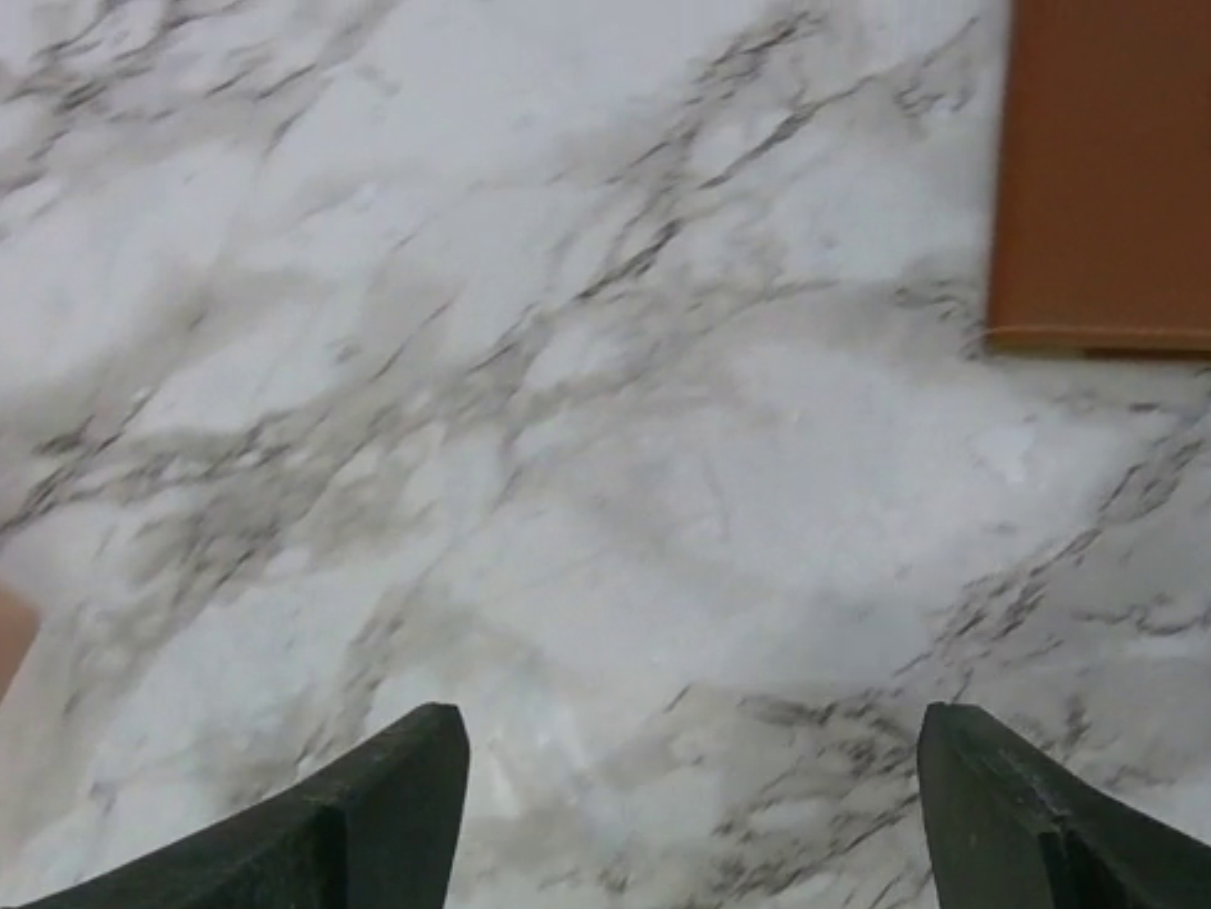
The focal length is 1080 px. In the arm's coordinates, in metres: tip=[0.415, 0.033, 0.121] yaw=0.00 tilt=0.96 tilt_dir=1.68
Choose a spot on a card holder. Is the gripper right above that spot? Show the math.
Card holder: at (1197, 104)
Going straight down, the gripper lands at: (779, 705)
Gap right in the picture ≈ 0.095 m
Gap up in the picture ≈ 0.129 m
Picture right, in the arm's axes = (cos(yaw), sin(yaw)) = (cos(0.00), sin(0.00)) = (1.000, 0.000)
Picture up, in the arm's axes = (-sin(yaw), cos(yaw)) = (0.000, 1.000)
Move = gap right × picture right + gap up × picture up = 0.095 × (1.000, 0.000) + 0.129 × (0.000, 1.000) = (0.095, 0.129) m
Goal = tip + move = (0.415, 0.033) + (0.095, 0.129) = (0.510, 0.162) m
Distance to move = √(0.095² + 0.129²) = 0.160 m
Lined up (within 0.02 m)? 0.160 ≥ 0.02, so no
